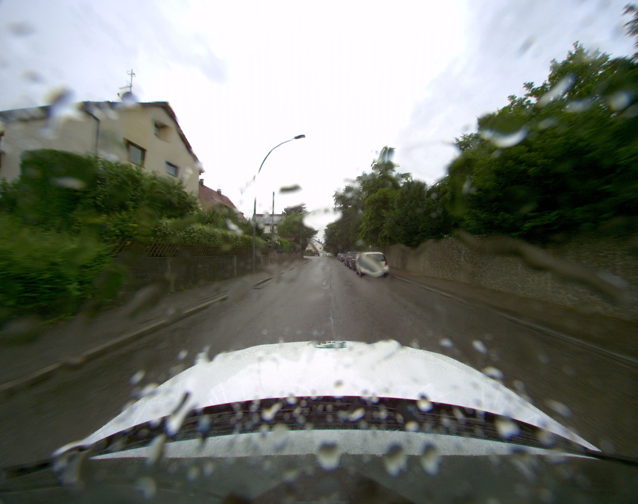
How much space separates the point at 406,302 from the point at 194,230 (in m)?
9.20

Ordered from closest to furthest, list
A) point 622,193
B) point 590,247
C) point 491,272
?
point 622,193
point 590,247
point 491,272

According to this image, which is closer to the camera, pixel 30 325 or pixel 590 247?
pixel 30 325

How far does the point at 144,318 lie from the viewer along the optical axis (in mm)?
5305

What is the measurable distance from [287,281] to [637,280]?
37.5 ft

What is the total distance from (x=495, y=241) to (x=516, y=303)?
10.9ft

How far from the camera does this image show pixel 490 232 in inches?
323

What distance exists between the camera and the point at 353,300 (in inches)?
304

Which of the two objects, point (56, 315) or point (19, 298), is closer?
point (19, 298)

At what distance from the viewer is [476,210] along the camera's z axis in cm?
777

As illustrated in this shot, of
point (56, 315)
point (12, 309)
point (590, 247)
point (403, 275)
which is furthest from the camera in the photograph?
point (403, 275)

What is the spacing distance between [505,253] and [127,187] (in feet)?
42.5

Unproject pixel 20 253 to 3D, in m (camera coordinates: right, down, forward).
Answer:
(-5.67, 0.04, 4.46)

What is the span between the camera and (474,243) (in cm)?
1055

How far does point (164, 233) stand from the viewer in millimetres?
8675

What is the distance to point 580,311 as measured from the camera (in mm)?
5598

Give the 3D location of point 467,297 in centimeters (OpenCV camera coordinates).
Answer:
(440, 142, 728)

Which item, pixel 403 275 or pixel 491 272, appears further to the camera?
pixel 403 275

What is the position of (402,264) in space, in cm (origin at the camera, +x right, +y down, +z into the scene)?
(681, 119, 2070)

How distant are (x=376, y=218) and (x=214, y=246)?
1715 cm

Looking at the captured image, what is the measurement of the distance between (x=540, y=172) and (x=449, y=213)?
9.46 m

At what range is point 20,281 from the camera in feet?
14.7

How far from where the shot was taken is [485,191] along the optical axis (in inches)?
302
